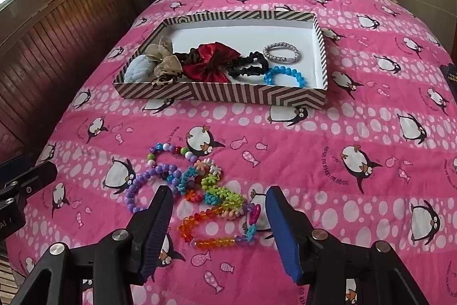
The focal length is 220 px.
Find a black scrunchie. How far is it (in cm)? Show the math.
Pixel: (256, 57)
Opposite edges: (227, 67), (268, 62)
Apparent size = √((268 - 227)² + (67 - 62)²) = 41 px
Actual size ≈ 6.2 cm
Distance from the camera = focal length × actual size / apparent size = 220 × 6.2 / 41 = 33.3 cm
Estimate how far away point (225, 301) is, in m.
0.161
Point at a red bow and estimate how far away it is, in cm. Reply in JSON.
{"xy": [216, 55], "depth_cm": 33.5}
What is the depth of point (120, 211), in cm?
23.9
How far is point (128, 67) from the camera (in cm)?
34.1
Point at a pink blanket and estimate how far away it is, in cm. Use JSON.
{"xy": [389, 163], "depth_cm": 20.2}
